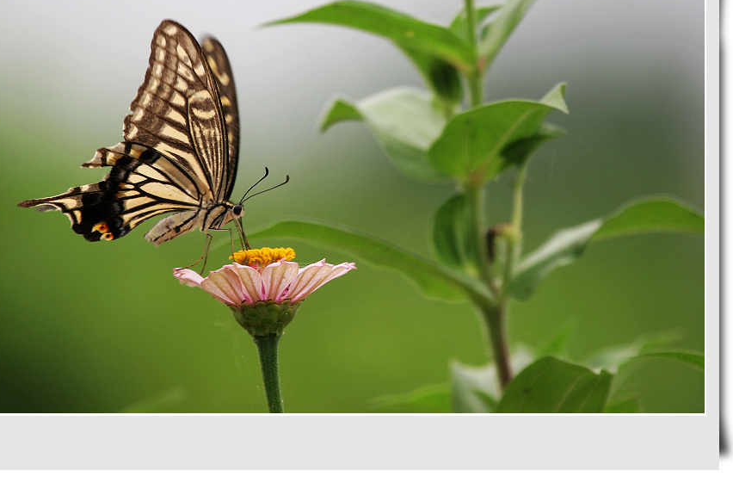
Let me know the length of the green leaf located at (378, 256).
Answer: Estimated 6.5 centimetres.
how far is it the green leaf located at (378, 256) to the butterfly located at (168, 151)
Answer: The distance is about 6.3 centimetres.
